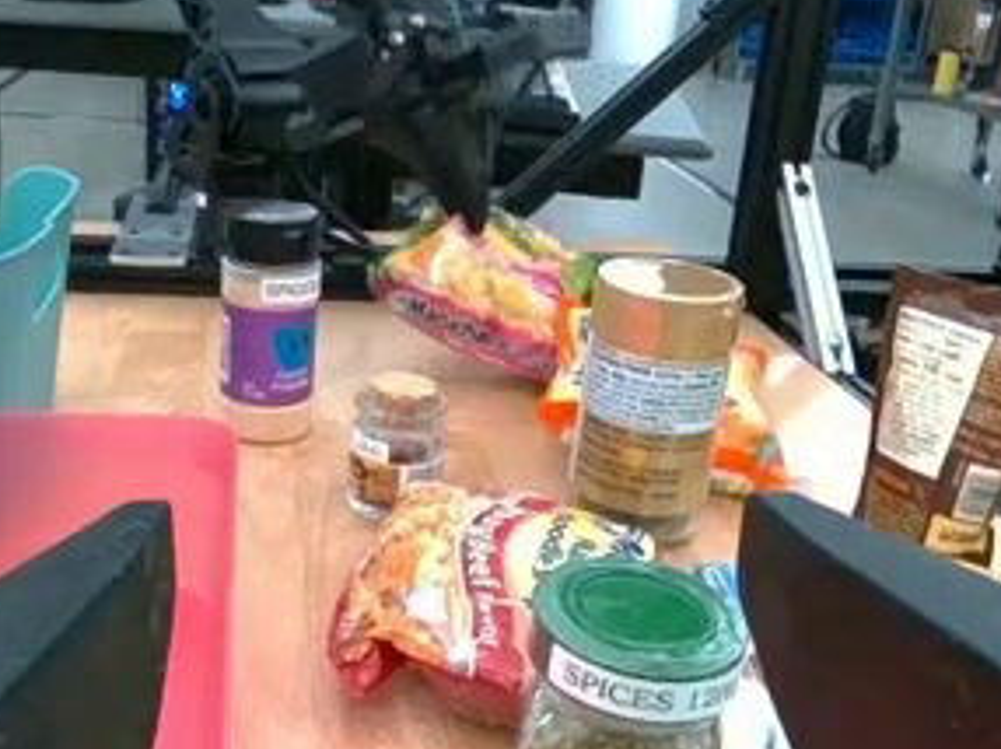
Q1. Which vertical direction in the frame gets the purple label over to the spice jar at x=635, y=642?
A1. Down

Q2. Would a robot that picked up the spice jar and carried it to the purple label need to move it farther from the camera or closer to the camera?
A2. Farther

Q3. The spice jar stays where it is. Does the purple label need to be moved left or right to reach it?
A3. Right

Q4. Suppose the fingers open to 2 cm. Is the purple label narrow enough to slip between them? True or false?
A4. False

